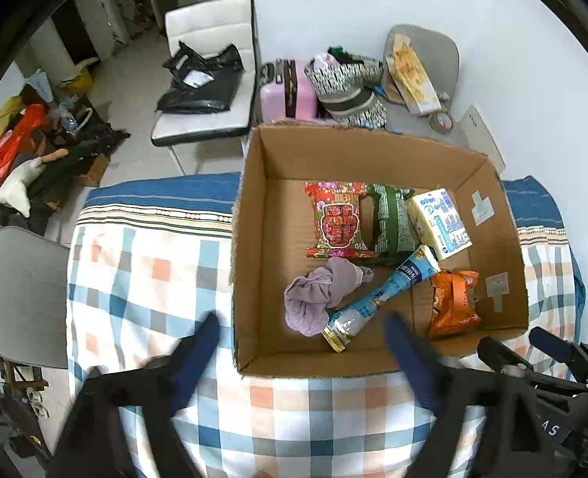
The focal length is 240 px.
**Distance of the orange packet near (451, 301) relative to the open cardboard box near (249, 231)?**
260 mm

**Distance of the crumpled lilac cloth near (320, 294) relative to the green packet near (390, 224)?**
125 mm

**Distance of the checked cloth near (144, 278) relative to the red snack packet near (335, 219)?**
280 mm

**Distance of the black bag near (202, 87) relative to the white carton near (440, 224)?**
1008 mm

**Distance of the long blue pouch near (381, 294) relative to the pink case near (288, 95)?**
851 mm

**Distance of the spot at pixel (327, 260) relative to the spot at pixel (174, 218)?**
231 mm

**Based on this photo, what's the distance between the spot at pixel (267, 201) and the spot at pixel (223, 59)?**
936 mm

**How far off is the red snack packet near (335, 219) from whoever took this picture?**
297 mm

